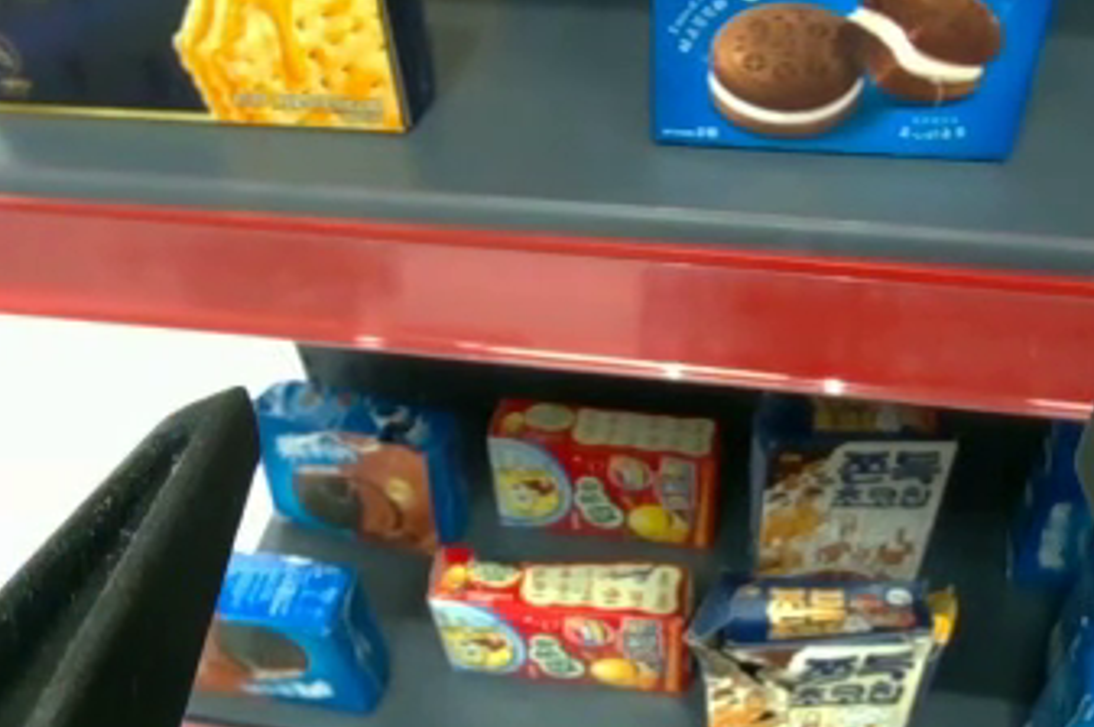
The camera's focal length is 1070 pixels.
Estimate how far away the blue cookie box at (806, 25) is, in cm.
27.6
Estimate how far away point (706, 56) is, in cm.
29.1
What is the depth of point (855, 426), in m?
0.55
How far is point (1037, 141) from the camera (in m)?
0.31
